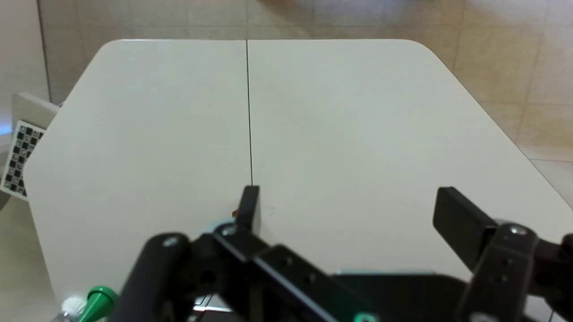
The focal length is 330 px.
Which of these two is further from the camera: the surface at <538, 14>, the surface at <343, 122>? The surface at <538, 14>.
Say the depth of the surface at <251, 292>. Around 0.097 m.
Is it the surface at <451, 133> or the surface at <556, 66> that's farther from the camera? The surface at <556, 66>.
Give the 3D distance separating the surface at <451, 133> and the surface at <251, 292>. Around 0.410 m.
